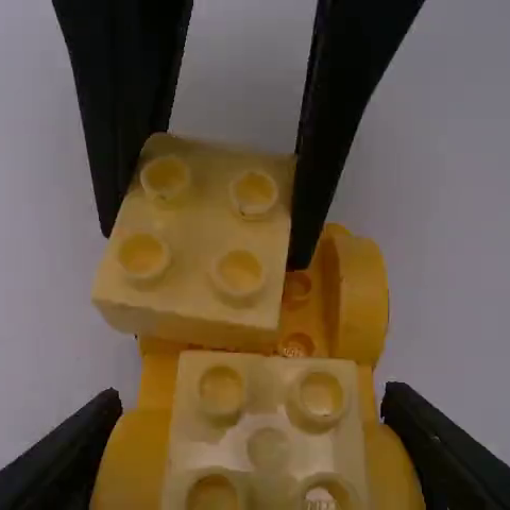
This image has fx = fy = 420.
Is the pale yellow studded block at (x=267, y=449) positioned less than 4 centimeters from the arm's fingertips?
Yes
